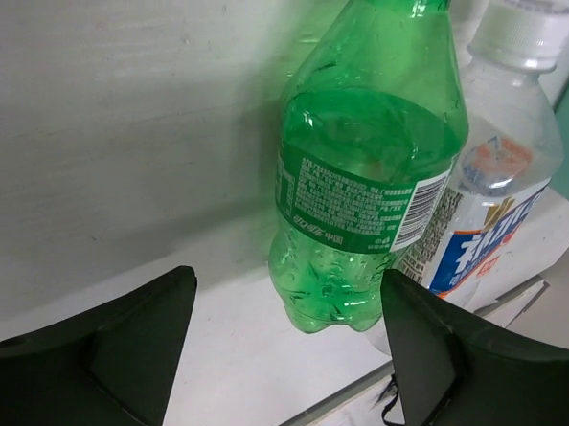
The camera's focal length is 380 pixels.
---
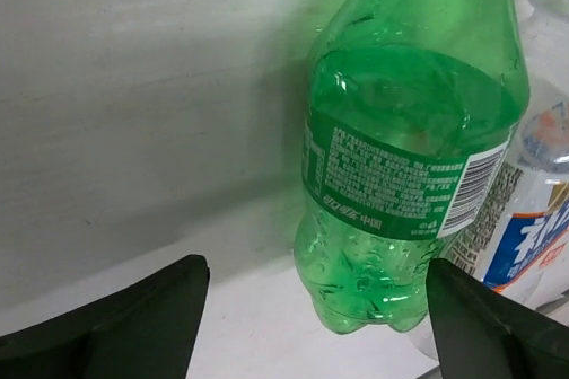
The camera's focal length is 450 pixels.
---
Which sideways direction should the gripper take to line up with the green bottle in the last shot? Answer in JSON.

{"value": "right"}

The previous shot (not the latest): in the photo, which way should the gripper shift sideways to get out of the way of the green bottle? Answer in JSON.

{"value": "left"}

